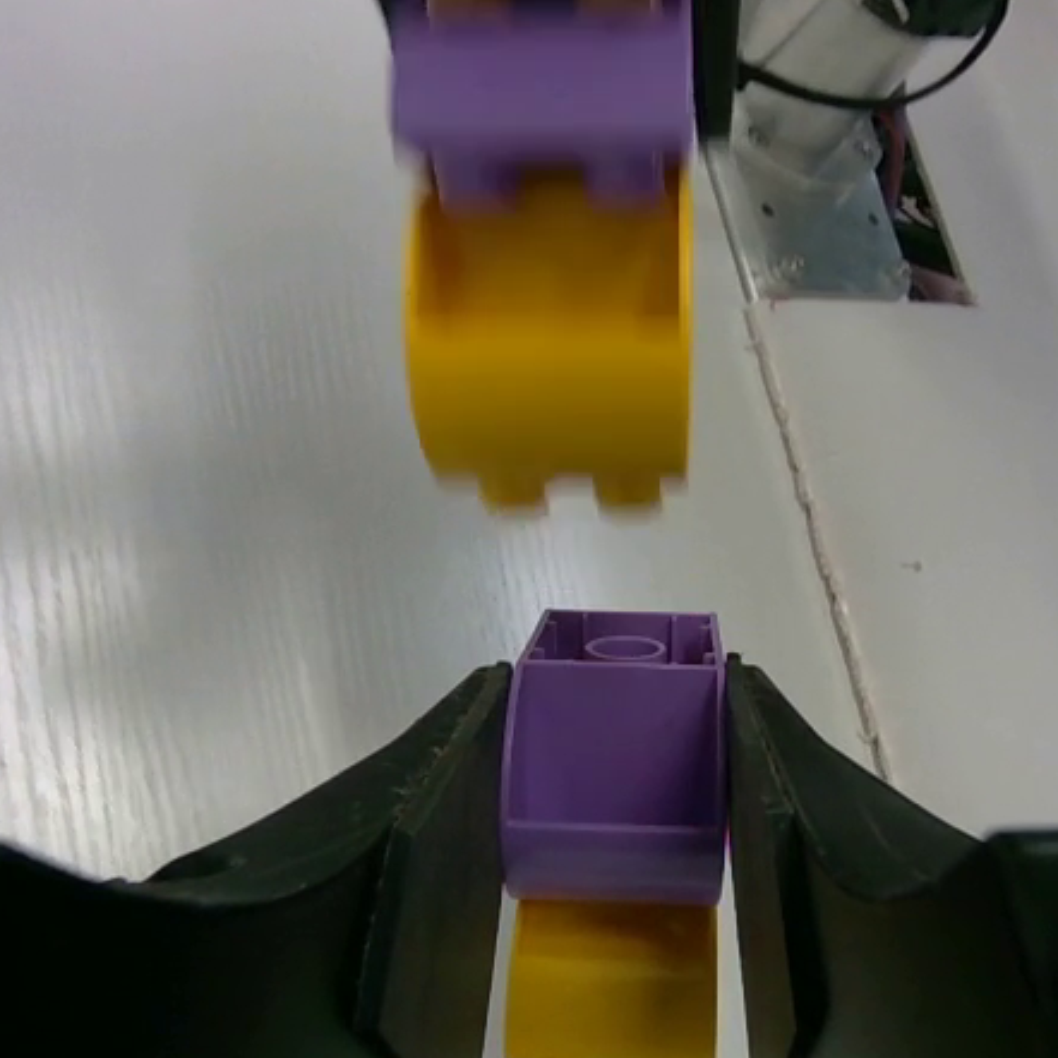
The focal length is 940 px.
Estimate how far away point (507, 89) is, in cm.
9.7
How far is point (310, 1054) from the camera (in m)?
0.06
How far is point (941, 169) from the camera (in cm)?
46.7
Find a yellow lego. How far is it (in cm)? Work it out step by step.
Location: (545, 308)
Edges: (406, 339), (689, 339)
Size in the image = 689 - 406 = 283 px
True size ~ 3.1 cm
Distance = focal length * true size / size in the image = 940 * 3.1 / 283 = 10.3 cm
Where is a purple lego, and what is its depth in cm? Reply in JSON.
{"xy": [615, 723], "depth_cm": 13.5}
